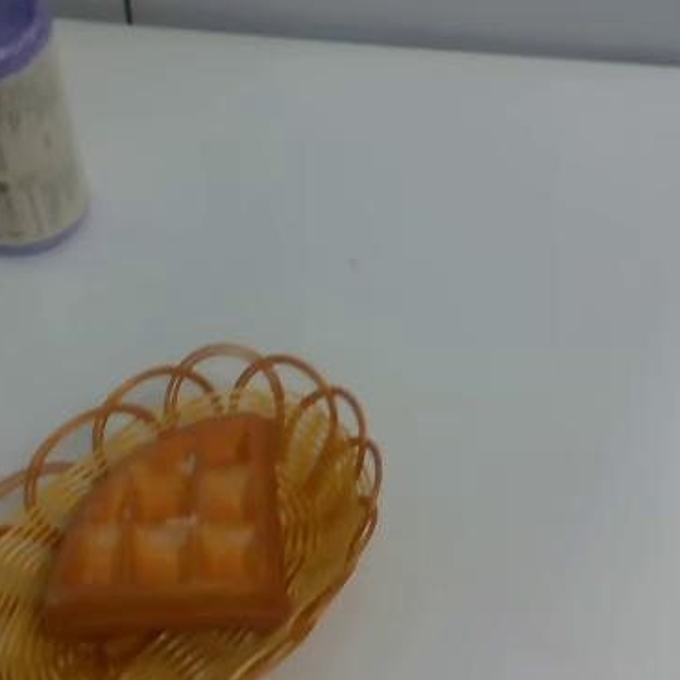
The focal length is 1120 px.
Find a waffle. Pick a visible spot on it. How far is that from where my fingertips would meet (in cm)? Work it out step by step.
Where the fingertips would meet: at (312, 628), depth ≈ 12.0 cm
Waffle: at (178, 533), depth ≈ 38.1 cm
Forward = object depth − fingertip depth = 38.1 − 12.0 = 26.1 cm
Right of the fingertips ≈ -4.0 cm
Down from the fingertips ≈ 3.3 cm
Straight-line distance = √(forward² + right² + down²) = √(26.1² + (-4.0)² + 3.3²) = 26.6 cm
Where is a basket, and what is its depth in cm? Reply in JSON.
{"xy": [331, 416], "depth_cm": 42.2}
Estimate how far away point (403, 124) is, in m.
0.58
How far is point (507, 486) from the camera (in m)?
0.44
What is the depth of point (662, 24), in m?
0.60
